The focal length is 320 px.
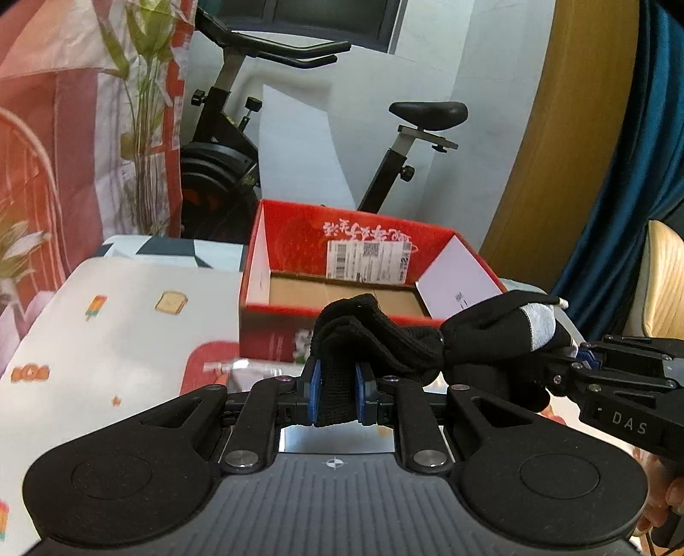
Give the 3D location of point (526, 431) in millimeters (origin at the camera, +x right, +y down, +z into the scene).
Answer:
(45, 34, 60)

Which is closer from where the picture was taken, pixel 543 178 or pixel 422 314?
pixel 422 314

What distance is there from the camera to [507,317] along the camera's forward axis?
0.552 ft

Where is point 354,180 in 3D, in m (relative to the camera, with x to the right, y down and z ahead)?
(0.068, -0.425, 1.213)

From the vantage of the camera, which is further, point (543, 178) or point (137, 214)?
point (543, 178)

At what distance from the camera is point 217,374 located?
32.9 cm

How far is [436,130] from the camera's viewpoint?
837mm

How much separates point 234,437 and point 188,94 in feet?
3.518

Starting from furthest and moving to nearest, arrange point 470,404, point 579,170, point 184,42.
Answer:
point 579,170 → point 184,42 → point 470,404

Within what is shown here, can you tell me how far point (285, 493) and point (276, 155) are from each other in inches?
37.00

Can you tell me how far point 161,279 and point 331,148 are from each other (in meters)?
0.819

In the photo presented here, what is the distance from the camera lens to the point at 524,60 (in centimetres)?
61.6

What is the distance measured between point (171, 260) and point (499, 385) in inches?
19.50

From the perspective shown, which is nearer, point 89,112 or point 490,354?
point 490,354

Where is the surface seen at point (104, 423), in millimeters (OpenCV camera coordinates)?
(-232, 135, 236)

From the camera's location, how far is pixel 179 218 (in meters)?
0.846

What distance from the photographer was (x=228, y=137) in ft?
2.787

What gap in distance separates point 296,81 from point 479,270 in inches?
39.29

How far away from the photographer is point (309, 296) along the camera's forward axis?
1.539ft

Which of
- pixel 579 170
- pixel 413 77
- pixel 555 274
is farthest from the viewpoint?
pixel 413 77

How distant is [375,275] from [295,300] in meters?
0.134

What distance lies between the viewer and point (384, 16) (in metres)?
0.956

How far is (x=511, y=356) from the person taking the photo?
16.3cm
